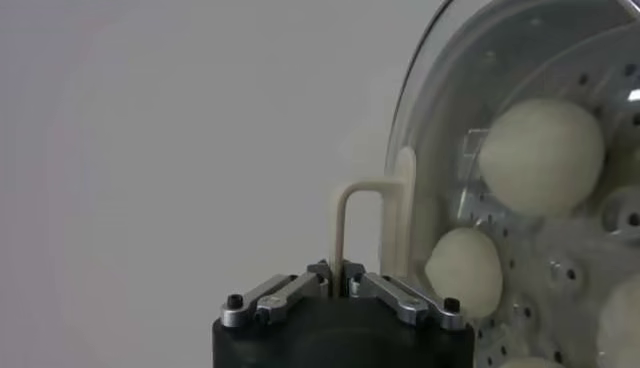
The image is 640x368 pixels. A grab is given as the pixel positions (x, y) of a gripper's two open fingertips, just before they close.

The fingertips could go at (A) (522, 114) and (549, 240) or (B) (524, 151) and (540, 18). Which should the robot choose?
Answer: A

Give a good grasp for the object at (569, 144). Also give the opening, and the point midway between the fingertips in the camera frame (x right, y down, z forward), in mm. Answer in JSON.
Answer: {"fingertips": [[538, 229], [553, 92]], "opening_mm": 83, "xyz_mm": [136, -14, 198]}

